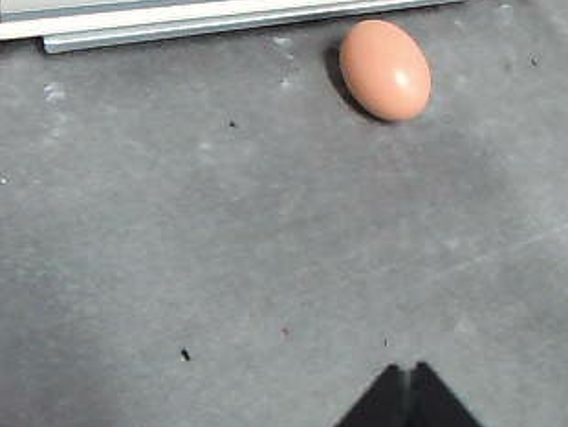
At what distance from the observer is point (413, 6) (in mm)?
485

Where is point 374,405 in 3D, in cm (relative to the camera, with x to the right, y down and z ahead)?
(1.1, 2.4, 10.5)

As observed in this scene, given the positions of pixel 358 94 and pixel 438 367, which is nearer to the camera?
pixel 438 367

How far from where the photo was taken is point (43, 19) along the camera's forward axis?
37.0 cm

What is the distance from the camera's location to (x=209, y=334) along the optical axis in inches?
13.78

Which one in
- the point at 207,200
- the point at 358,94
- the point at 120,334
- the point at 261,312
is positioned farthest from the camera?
the point at 358,94

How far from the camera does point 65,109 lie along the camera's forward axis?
39.0 cm

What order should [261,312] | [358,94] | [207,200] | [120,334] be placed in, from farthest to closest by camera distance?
[358,94], [207,200], [261,312], [120,334]

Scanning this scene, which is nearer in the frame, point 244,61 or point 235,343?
point 235,343

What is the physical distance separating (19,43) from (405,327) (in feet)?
0.72

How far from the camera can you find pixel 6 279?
0.34m

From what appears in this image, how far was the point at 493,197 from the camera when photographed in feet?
1.45

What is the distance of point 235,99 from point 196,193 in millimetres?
63

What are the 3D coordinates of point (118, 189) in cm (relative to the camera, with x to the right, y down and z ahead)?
(-7.1, -1.1, 37.5)

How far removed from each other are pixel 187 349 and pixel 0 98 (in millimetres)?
139

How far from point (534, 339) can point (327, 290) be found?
10.8 centimetres

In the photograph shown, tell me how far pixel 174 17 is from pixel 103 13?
1.30 inches

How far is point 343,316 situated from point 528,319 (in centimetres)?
9.9

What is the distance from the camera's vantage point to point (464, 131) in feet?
1.51

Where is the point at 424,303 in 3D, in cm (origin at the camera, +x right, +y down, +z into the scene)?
(6.6, 4.3, 38.9)

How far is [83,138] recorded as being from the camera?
38.4 cm

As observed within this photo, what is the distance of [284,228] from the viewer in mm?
390

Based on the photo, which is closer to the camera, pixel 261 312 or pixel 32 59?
pixel 261 312
